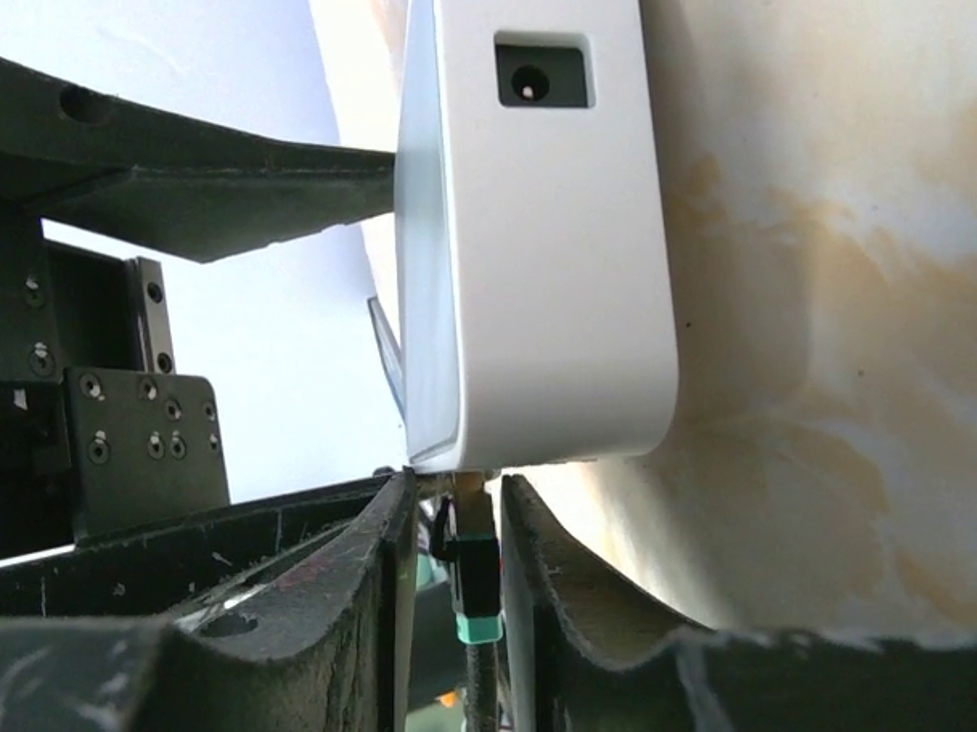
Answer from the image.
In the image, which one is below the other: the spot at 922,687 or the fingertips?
the spot at 922,687
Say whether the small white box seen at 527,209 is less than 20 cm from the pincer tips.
yes
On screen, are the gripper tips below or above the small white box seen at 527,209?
below
